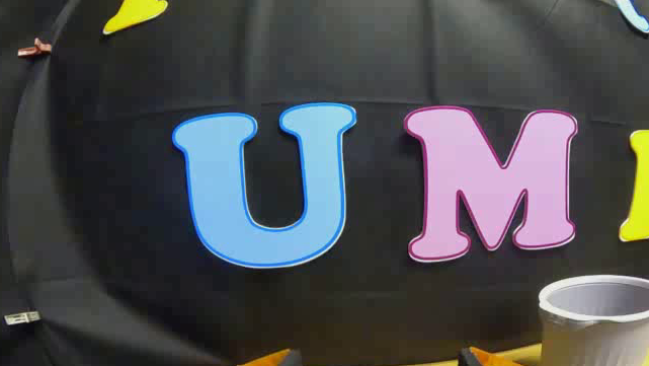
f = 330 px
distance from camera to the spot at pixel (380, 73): 17.0 in
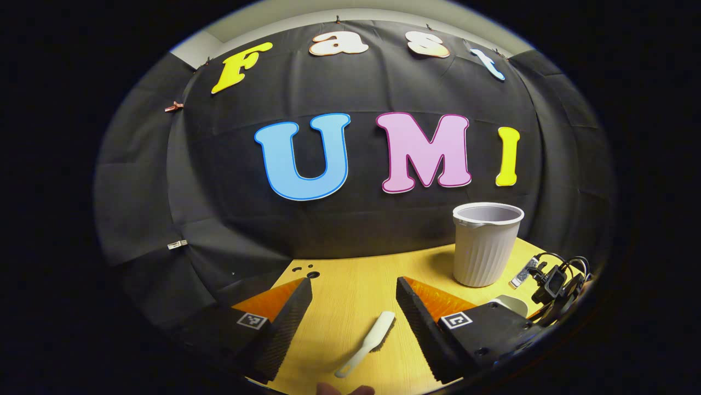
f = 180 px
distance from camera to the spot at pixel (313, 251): 24.1 in
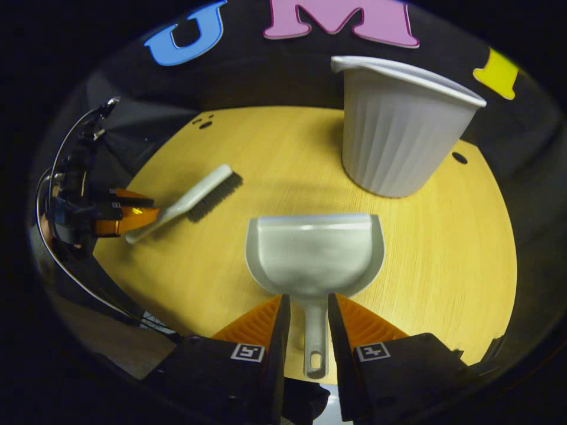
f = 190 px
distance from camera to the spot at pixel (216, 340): 2.9 in
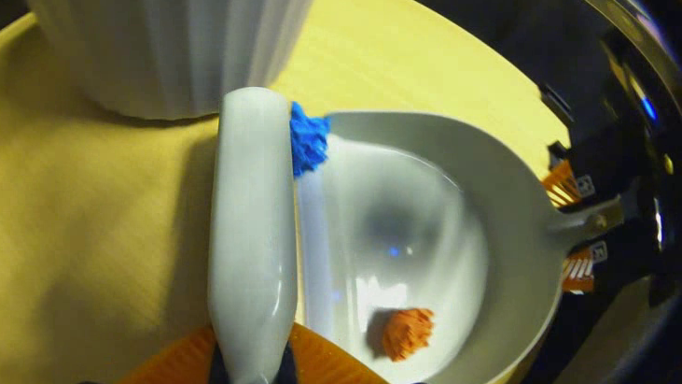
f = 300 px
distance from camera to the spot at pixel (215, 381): 3.0 in
